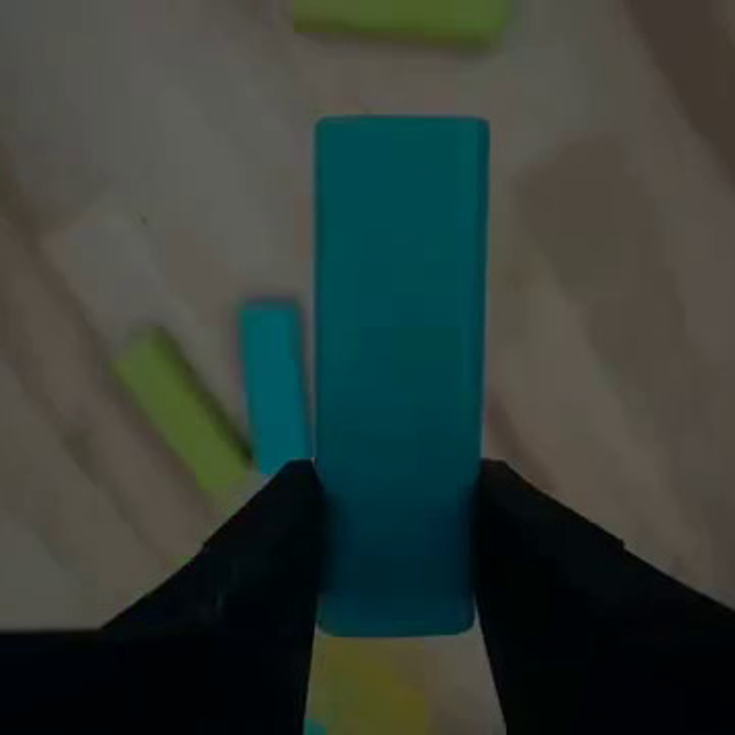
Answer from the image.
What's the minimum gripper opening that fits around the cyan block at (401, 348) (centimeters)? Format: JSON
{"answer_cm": 2.3}
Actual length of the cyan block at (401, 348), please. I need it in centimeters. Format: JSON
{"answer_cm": 7.2}
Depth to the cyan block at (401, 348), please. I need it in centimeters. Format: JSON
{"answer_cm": 9.1}
